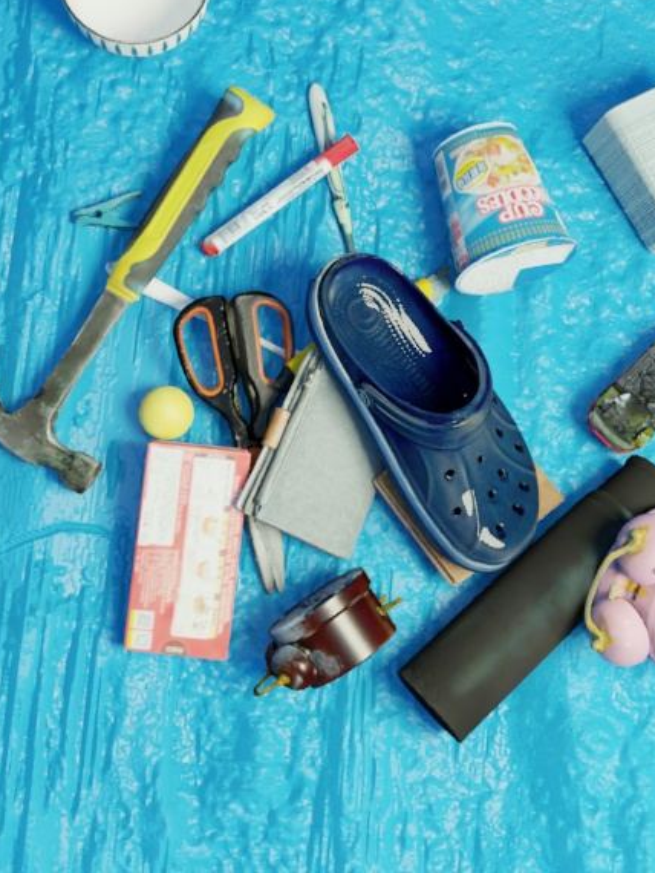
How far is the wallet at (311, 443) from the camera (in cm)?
103.9
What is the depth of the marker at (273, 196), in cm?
109.2
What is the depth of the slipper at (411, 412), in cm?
100.0
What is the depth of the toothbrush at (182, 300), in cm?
107.7
